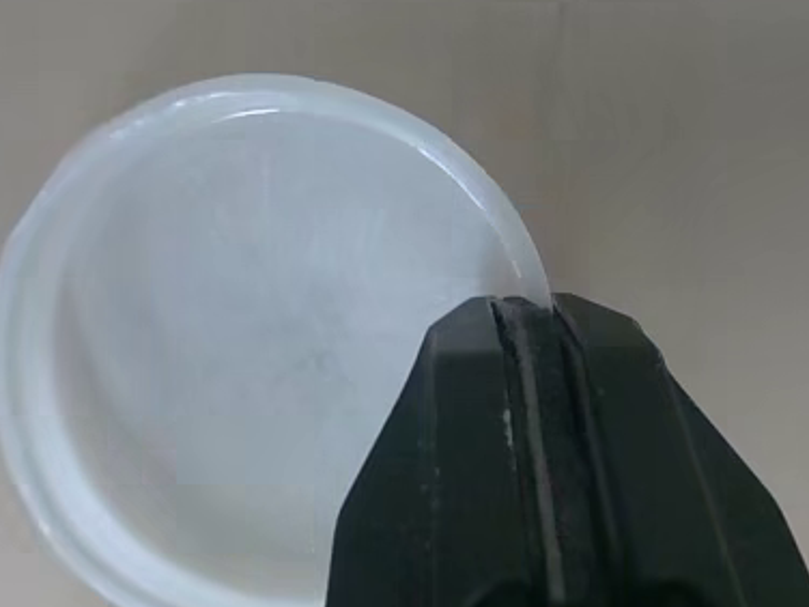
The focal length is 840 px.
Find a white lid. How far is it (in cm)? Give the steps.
Location: (224, 276)
Endpoints: (75, 572), (389, 106)
Size in pixels = √((389 - 75)² + (572 - 106)²) = 562 px
True size ≈ 7.0 cm
Depth = focal length · true size / size in pixels = 840 · 7.0 / 562 = 10.5 cm
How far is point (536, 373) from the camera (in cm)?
7.2
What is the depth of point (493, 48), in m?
0.116
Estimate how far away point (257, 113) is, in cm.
10.5
